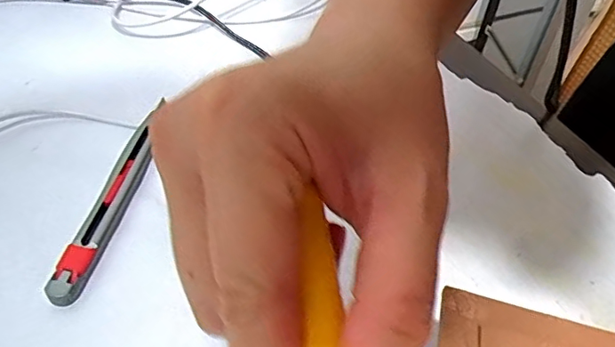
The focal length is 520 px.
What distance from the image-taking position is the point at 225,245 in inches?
4.65

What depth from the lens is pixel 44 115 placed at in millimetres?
340

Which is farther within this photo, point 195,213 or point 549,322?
point 549,322

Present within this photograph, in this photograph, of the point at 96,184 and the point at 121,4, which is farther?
the point at 121,4

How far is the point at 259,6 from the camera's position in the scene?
47.0cm

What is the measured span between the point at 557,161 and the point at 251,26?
269 millimetres

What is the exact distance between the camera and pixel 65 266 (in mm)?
263

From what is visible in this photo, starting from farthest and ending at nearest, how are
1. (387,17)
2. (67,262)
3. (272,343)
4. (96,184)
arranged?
(96,184) → (67,262) → (387,17) → (272,343)

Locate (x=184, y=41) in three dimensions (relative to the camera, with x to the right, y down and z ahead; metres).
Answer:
(-0.104, -0.111, 0.439)

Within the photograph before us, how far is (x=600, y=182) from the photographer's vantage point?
34.8cm

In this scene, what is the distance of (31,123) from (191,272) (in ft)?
0.858

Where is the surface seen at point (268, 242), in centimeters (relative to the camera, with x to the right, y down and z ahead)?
(-0.9, 1.5, 11.7)

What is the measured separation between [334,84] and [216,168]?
1.43 inches

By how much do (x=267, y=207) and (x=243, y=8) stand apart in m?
0.386

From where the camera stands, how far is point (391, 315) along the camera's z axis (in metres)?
0.120

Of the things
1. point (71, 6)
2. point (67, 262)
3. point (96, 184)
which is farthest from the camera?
point (71, 6)

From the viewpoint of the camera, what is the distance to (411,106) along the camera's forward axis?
0.148m

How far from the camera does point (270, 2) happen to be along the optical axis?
47.5 cm

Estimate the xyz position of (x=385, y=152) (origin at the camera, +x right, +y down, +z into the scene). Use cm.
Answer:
(2.0, -0.5, 13.3)

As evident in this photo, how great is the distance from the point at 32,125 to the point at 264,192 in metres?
0.279

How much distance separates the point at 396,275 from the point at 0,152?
11.51 inches

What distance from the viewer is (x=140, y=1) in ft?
1.475
